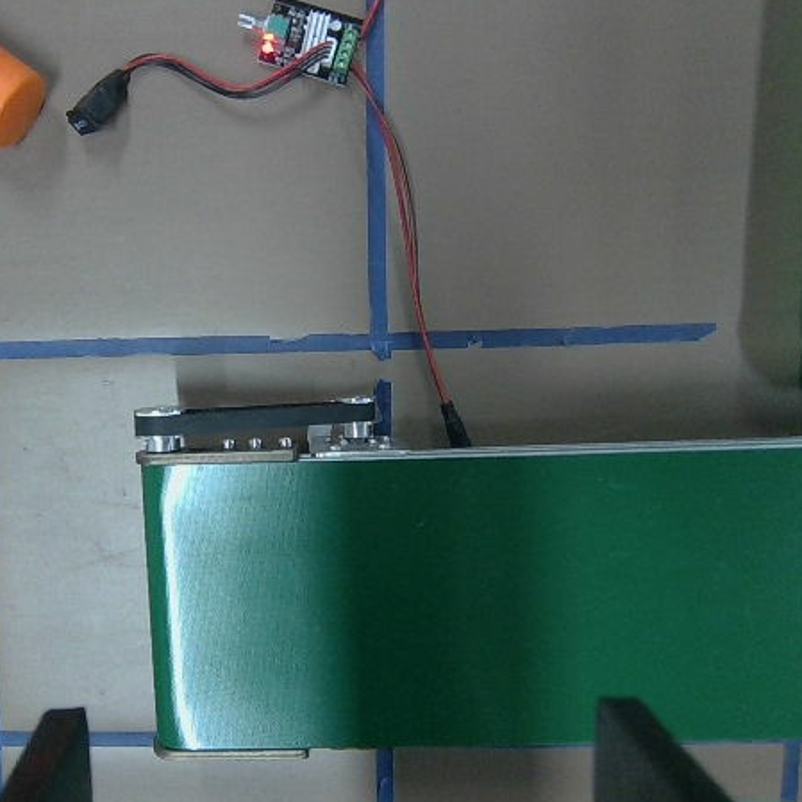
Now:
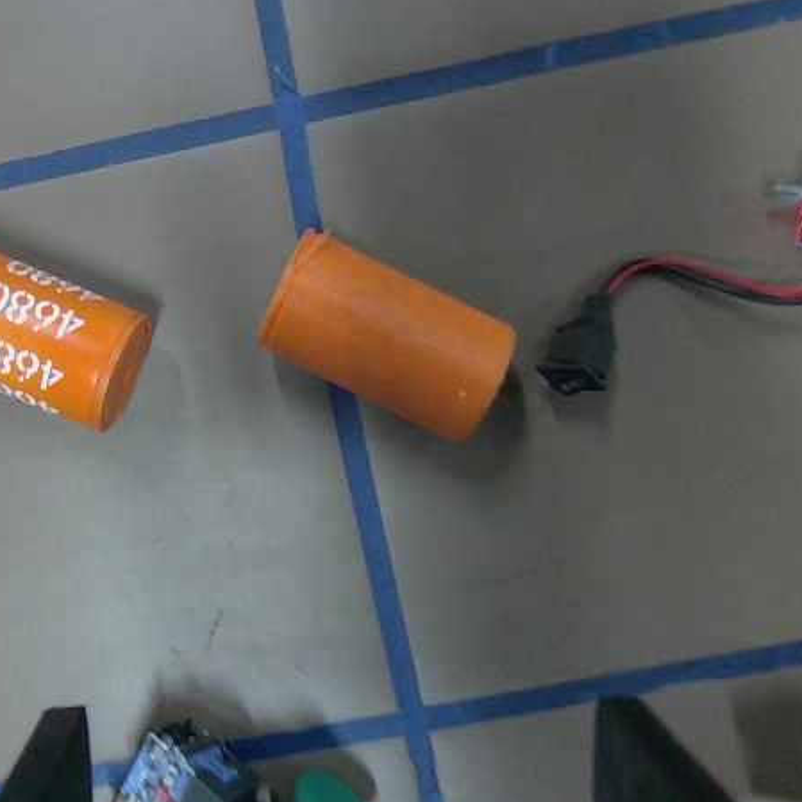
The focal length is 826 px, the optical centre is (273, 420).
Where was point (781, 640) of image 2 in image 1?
[212, 333]
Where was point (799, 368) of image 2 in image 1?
[246, 148]
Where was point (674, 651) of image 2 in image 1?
[142, 329]
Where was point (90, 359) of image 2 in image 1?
out of view
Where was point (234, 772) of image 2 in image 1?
out of view
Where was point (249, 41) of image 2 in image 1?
out of view
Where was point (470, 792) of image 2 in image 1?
out of view
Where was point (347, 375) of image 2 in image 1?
out of view
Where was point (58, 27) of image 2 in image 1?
out of view
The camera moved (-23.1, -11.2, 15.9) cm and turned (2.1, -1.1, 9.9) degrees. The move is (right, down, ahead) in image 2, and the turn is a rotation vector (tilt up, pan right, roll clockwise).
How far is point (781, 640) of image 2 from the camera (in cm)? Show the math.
Same point in image 1: (212, 333)
Lens distortion: small
Without the rotation = (212, 333) rotated by (-2.1, 1.1, -9.9) degrees = (217, 374)
Disparity in x = 217 − 781 = -564 px
Pixels from centre = 217 − 273 = -56 px
Depth = (focal length × move right − pixels from centre × move ahead) / disparity = (826 × (-23.1) − (-56) × 15.9) / (-564) = (-19080.6 − (-890.4)) / (-564) = -18190.2 / (-564) = 32.3 cm
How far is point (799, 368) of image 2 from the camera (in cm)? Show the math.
Same point in image 1: (246, 148)
Lens distortion: small
Without the rotation = (246, 148) rotated by (-2.1, 1.1, -9.9) degrees = (219, 188)
Disparity in x = 219 − 799 = -580 px
Pixels from centre = 219 − 273 = -54 px
Depth = (focal length × move right − pixels from centre × move ahead) / disparity = (826 × (-23.1) − (-54) × 15.9) / (-580) = (-19080.6 − (-858.6)) / (-580) = -18222 / (-580) = 31.4 cm
